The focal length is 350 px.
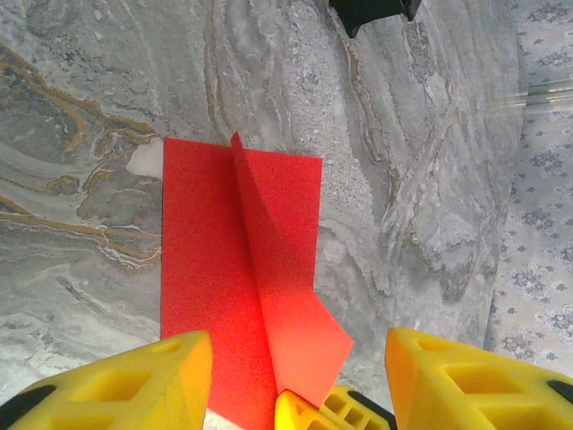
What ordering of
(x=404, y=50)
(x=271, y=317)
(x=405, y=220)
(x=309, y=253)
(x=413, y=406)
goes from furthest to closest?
1. (x=405, y=220)
2. (x=404, y=50)
3. (x=309, y=253)
4. (x=271, y=317)
5. (x=413, y=406)

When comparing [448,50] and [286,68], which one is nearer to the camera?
[286,68]

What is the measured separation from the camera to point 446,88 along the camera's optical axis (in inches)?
13.76

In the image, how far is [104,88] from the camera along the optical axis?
0.125 m

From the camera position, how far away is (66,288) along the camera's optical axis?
122 millimetres

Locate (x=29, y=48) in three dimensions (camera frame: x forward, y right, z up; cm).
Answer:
(10.8, -8.1, 5.2)

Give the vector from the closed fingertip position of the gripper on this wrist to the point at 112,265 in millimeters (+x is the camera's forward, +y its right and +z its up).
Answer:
(39, -69, 16)

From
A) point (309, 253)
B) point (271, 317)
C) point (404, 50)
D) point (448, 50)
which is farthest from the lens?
point (448, 50)

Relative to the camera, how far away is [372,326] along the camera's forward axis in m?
0.283

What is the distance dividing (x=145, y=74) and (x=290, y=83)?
3.22 inches

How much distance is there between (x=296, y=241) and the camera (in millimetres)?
206

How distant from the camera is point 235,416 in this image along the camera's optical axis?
0.184 m

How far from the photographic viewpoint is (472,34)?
0.389 meters

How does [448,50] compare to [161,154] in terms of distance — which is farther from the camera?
[448,50]

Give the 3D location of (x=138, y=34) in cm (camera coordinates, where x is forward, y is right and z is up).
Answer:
(13.1, -5.8, 6.8)

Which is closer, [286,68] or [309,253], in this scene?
[286,68]

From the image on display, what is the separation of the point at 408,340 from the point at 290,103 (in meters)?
0.147

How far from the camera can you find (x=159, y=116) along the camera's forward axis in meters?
0.140

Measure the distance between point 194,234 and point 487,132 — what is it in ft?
1.464

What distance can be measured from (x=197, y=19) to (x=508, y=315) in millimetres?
692

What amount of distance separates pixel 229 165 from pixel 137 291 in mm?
69

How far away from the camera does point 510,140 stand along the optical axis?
1.829ft

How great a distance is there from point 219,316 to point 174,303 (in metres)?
0.027

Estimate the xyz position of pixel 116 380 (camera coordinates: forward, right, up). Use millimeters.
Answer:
(71, -36, -34)

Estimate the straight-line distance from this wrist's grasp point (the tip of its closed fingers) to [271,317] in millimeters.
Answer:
88

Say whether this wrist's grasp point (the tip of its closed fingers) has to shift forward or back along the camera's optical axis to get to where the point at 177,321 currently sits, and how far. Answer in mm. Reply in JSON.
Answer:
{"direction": "forward", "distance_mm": 61}

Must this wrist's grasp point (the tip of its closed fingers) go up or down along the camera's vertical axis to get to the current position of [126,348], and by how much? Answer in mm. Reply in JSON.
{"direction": "down", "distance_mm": 18}
